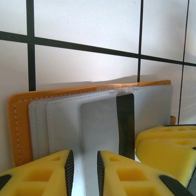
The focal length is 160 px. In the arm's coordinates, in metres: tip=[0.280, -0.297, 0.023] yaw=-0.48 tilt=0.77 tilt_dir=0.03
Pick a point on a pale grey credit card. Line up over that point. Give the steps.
Pale grey credit card: at (99, 127)
Where the gripper would land: (77, 153)
Offset right in the picture ≈ 0.019 m
Offset up in the picture ≈ 0.014 m
Picture right, in the arm's axes = (cos(yaw), sin(yaw)) = (cos(-0.48), sin(-0.48)) = (0.887, -0.462)
Picture up, in the arm's axes = (-sin(yaw), cos(yaw)) = (0.462, 0.887)
Move = offset right × picture right + offset up × picture up = 0.019 × (0.887, -0.462) + 0.014 × (0.462, 0.887) = (0.023, 0.004) m
Target = tip + move = (0.280, -0.297) + (0.023, 0.004) = (0.303, -0.293) m
Length of the move = √(0.023² + 0.004²) = 0.023 m
Lined up to begin with (within 0.02 m)? 0.023 ≥ 0.02, so no
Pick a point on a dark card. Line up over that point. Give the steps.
Dark card: at (125, 123)
Where the gripper would land: (77, 153)
Offset right in the picture ≈ 0.045 m
Offset up in the picture ≈ 0.012 m
Picture right, in the arm's axes = (cos(yaw), sin(yaw)) = (cos(-0.48), sin(-0.48)) = (0.887, -0.462)
Picture up, in the arm's axes = (-sin(yaw), cos(yaw)) = (0.462, 0.887)
Move = offset right × picture right + offset up × picture up = 0.045 × (0.887, -0.462) + 0.012 × (0.462, 0.887) = (0.045, -0.010) m
Target = tip + move = (0.280, -0.297) + (0.045, -0.010) = (0.325, -0.307) m
Length of the move = √(0.045² + (-0.010)²) = 0.046 m
Lined up to begin with (within 0.02 m)? 0.046 ≥ 0.02, so no
